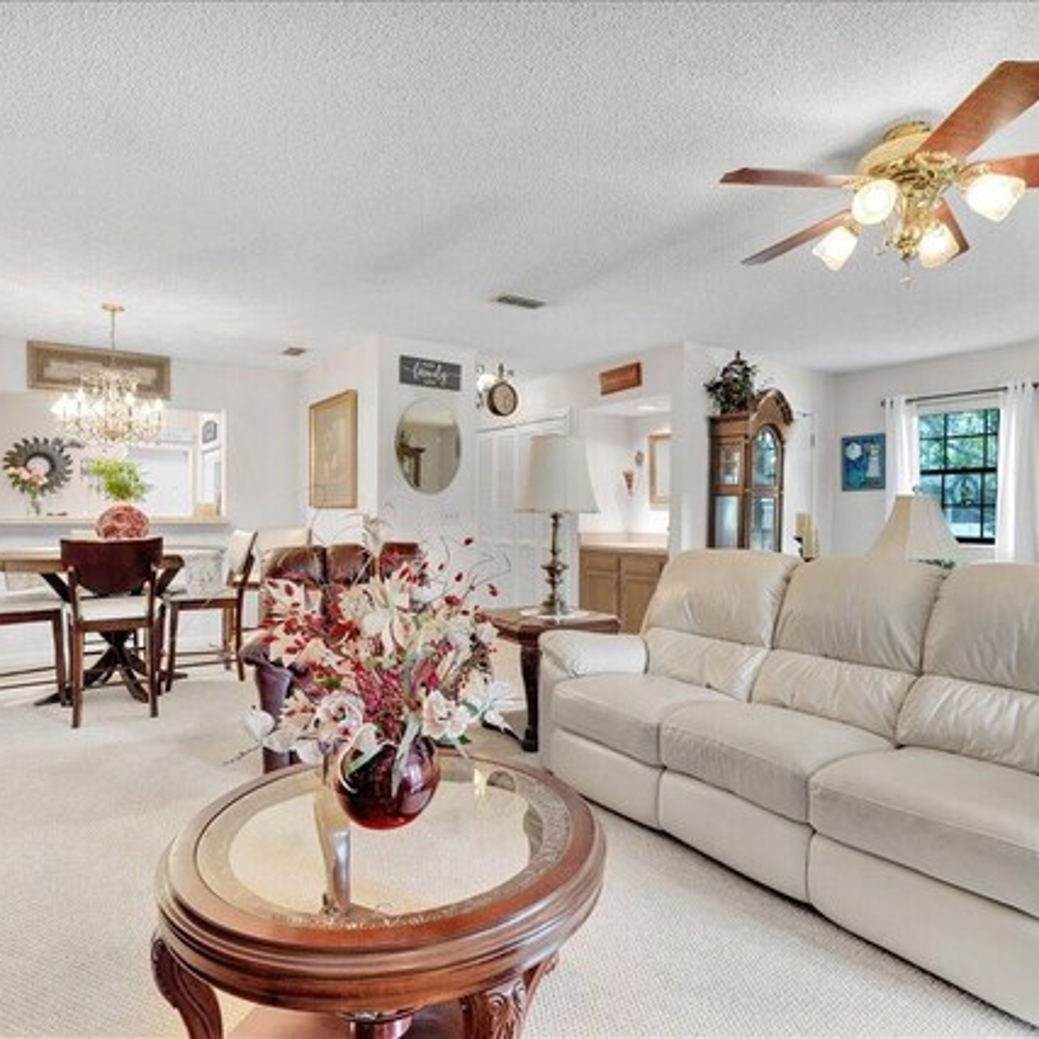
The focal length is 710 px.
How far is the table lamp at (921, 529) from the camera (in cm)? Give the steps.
Endpoints: (871, 549), (960, 549)
Real size ≈ 34.5 cm
Apparent size = 960 - 871 = 89 px
Depth = focal length * real size / apparent size = 710 * 34.5 / 89 = 275.2 cm
